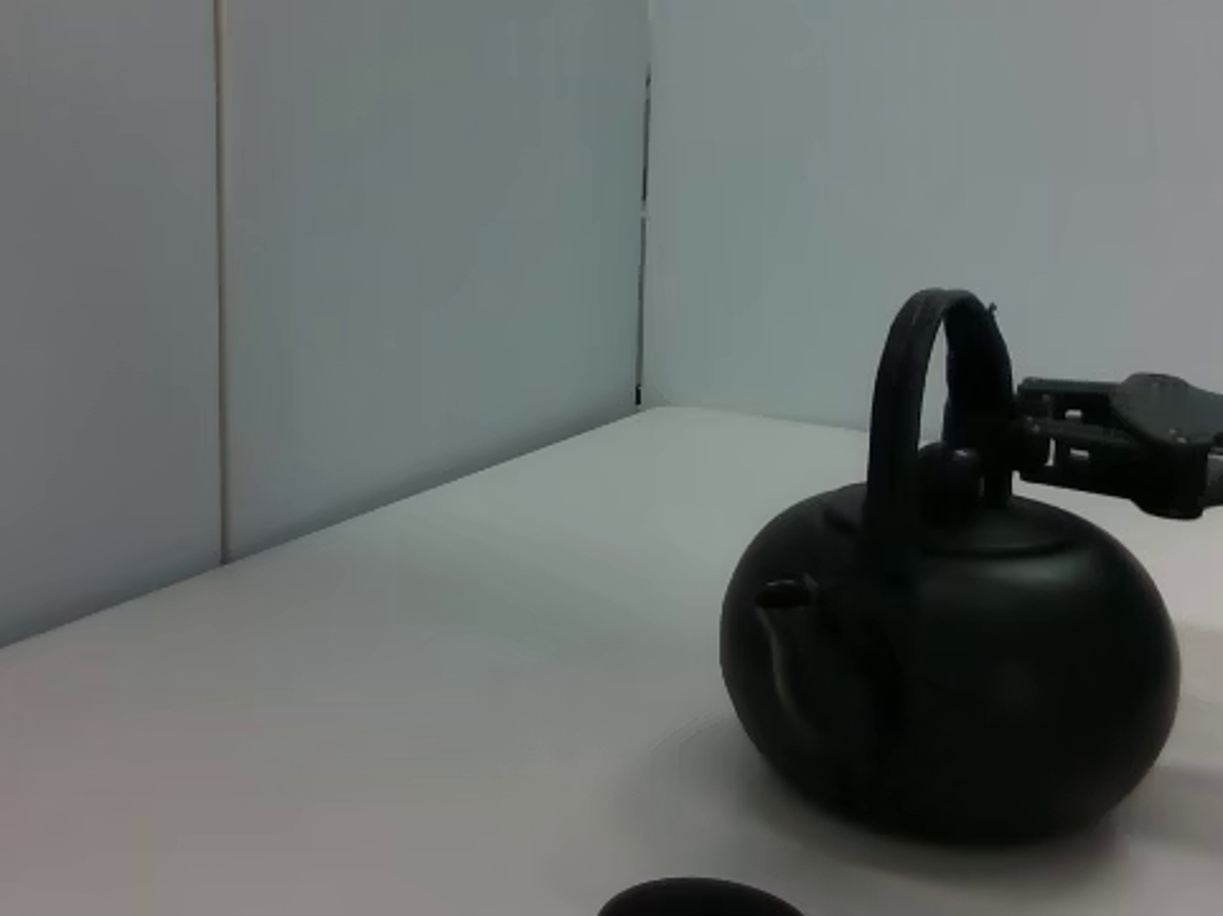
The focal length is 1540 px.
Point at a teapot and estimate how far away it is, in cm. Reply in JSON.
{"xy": [949, 675], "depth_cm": 42.5}
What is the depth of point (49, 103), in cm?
60.8
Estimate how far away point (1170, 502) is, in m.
0.460
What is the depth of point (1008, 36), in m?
0.889
